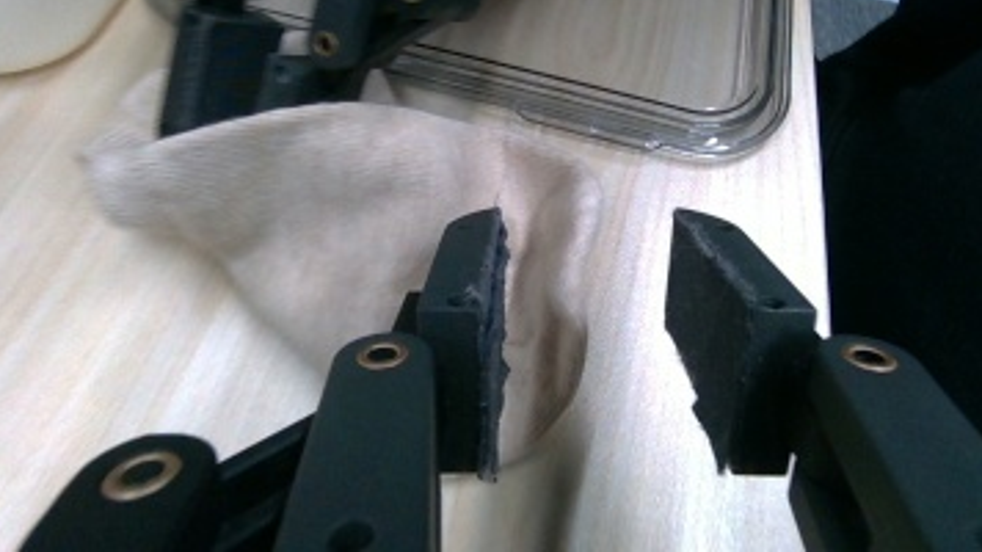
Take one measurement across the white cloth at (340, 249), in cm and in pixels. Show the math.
Actual span ~ 5.8 cm
Opposite edges: (294, 345), (407, 112)
Span in the image = sqrt((407 - 294)**2 + (345 - 112)**2) = 259 px
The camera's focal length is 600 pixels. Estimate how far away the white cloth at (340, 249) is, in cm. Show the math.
Distance = focal length * actual span / span in the image = 600 * 5.8 / 259 = 13.4 cm
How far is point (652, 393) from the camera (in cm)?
14.0
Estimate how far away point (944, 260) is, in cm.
17.9
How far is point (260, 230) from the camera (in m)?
0.129
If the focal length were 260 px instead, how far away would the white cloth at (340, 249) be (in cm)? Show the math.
Distance = focal length * actual span / span in the image = 260 * 5.8 / 259 = 5.8 cm
